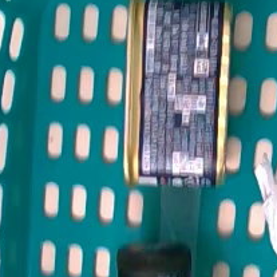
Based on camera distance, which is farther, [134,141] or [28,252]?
[28,252]

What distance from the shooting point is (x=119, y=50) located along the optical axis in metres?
0.317

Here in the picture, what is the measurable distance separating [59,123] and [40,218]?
0.060 meters

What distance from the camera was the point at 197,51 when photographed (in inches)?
10.15

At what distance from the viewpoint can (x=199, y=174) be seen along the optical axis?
258mm

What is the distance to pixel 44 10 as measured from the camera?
1.068ft

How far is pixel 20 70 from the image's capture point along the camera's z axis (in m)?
0.312

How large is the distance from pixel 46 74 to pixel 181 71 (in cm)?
10.1

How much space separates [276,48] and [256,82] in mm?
22

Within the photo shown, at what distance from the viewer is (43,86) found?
1.065ft

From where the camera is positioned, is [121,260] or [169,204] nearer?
[121,260]

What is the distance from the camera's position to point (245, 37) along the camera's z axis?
0.986 ft

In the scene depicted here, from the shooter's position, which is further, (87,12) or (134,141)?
(87,12)

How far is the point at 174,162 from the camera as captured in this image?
0.851 ft

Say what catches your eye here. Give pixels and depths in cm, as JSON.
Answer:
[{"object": "can", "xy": [178, 92], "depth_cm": 25.9}]

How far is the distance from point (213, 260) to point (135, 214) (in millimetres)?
54

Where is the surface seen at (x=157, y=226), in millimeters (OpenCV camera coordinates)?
(11, 53, 312)

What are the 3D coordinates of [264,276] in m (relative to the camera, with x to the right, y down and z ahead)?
(0.075, 0.082, 0.301)
